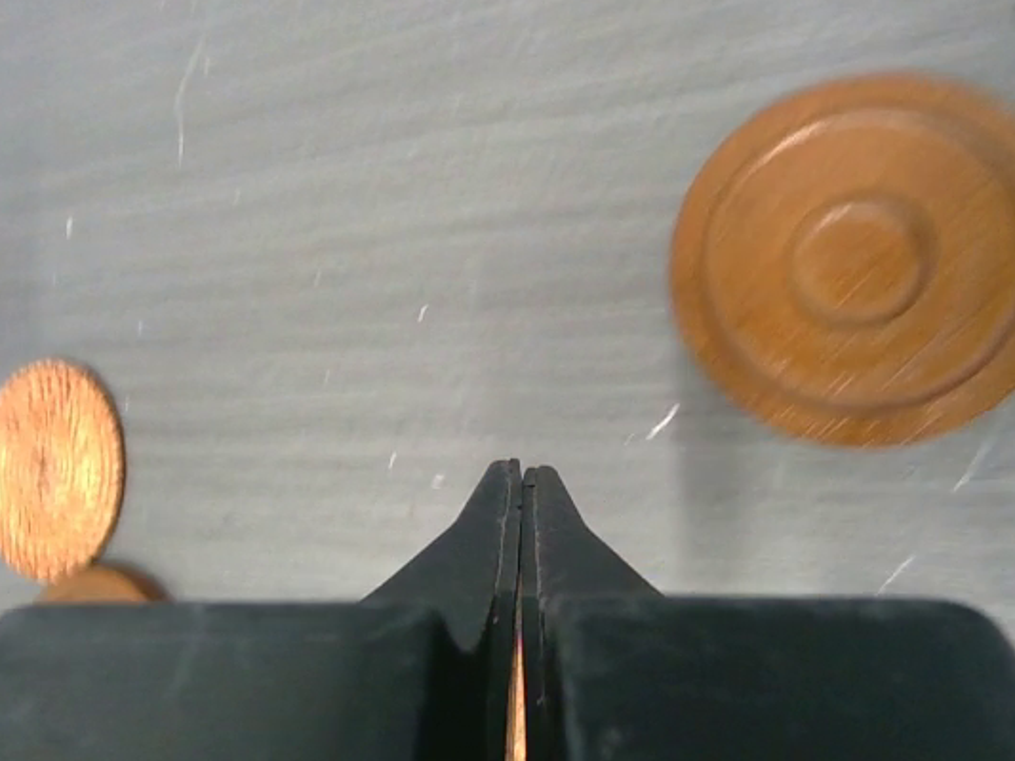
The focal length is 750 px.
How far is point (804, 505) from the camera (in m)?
0.228
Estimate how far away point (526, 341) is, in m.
0.268
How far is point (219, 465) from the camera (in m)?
0.324
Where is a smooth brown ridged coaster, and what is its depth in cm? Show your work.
Location: (875, 267)
Opposite edges: (875, 77), (875, 444)
Size in the image = 444 - 77 = 367 px
Real size ≈ 10.6 cm
Distance from the camera = focal length · real size / size in the image = 750 · 10.6 / 367 = 21.7 cm
